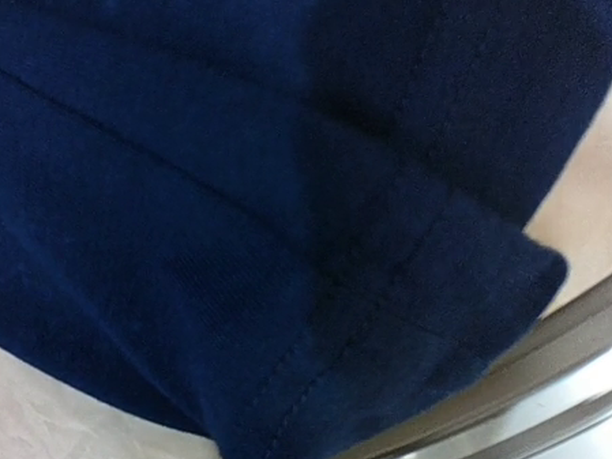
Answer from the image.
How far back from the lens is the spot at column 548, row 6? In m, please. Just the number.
0.047
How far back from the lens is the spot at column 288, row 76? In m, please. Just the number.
0.056
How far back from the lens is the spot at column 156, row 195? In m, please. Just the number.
0.063
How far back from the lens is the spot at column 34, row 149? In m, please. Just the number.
0.063
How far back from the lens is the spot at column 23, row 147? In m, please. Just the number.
0.063
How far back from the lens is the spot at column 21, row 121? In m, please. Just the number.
0.062
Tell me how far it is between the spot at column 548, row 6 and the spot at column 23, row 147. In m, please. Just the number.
0.078
